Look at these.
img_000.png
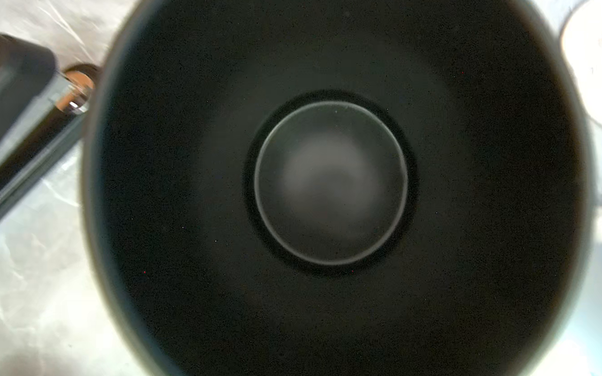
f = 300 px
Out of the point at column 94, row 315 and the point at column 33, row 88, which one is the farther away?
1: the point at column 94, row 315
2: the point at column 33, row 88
1
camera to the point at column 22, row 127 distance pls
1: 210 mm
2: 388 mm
1
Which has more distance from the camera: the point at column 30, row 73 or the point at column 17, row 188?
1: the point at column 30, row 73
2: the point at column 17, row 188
2
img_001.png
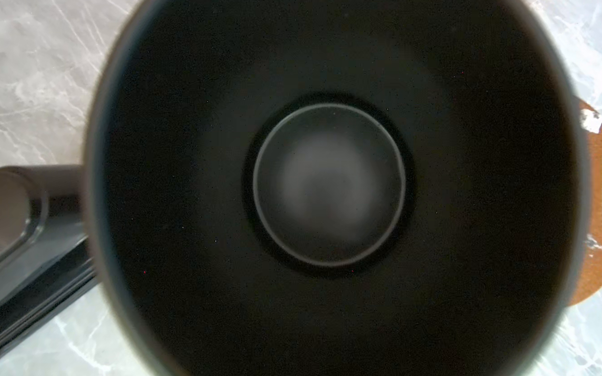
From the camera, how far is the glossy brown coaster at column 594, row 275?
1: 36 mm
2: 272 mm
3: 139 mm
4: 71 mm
3
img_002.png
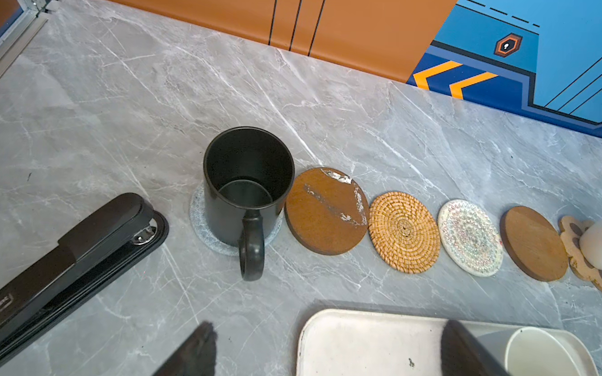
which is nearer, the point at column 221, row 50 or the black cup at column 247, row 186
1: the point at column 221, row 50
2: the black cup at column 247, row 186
2
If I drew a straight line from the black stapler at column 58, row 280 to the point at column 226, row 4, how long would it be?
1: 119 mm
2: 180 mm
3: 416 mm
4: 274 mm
3
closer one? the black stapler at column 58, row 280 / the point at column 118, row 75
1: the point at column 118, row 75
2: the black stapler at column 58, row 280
2
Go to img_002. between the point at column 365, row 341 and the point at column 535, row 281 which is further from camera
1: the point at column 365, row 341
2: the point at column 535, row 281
2
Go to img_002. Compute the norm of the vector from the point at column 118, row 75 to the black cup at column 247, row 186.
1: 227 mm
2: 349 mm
1
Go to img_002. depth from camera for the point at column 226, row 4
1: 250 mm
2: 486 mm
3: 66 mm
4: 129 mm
2
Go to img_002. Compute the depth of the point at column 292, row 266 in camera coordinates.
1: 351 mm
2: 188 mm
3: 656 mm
1
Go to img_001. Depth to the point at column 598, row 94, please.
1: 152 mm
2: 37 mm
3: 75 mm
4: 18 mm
1
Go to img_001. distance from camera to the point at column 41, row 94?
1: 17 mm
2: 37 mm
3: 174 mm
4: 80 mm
3
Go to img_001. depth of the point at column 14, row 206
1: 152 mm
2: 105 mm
2
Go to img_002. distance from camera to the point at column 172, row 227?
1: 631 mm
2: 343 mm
2
